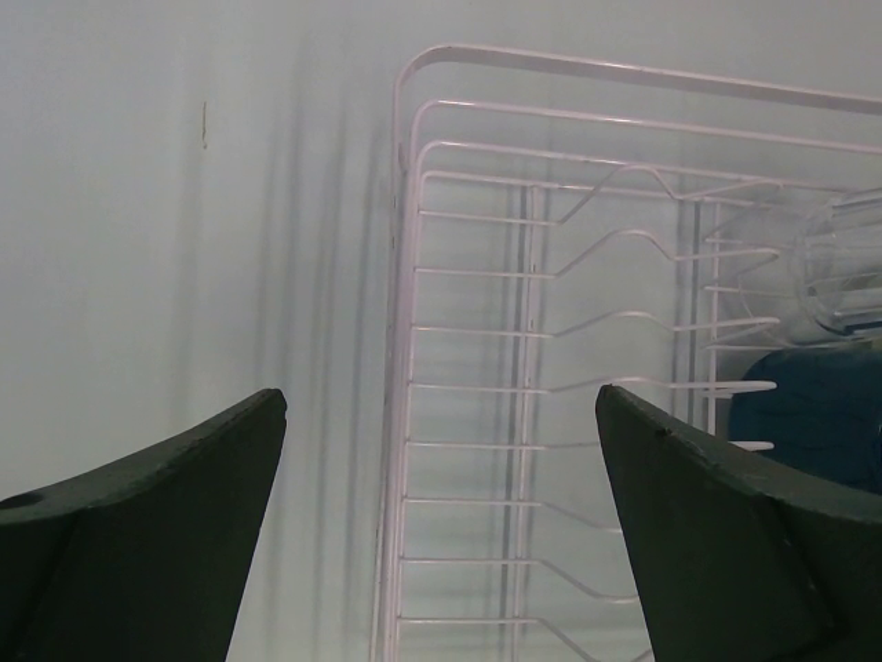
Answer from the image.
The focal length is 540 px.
the dish rack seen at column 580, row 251 left/right of gripper:
Right
depth at the dish rack:
31 cm
